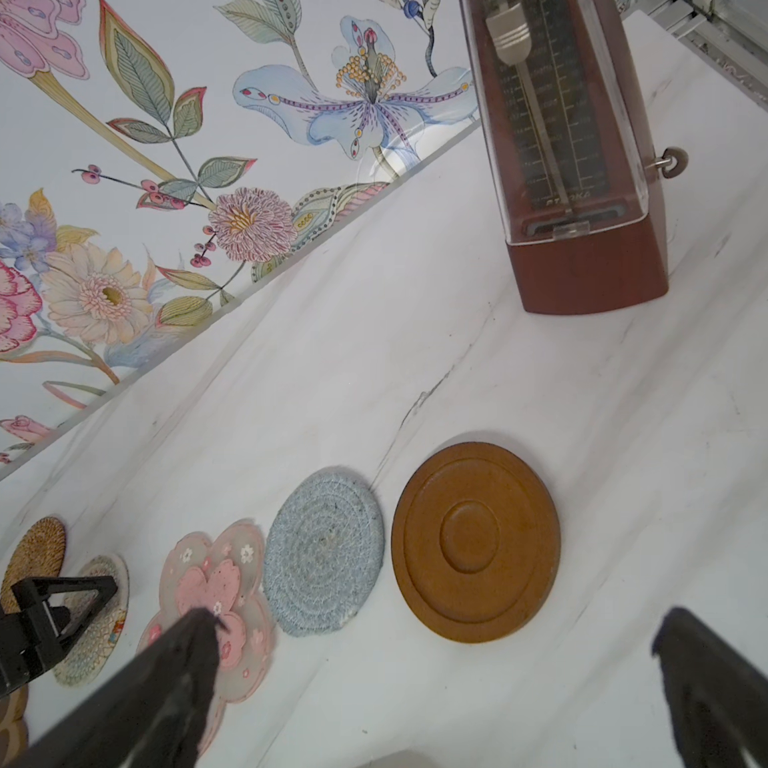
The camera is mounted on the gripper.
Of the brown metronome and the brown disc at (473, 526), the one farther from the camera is the brown disc.
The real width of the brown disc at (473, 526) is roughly 10.6 centimeters.
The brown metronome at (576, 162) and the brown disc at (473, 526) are 20.0 centimeters apart.
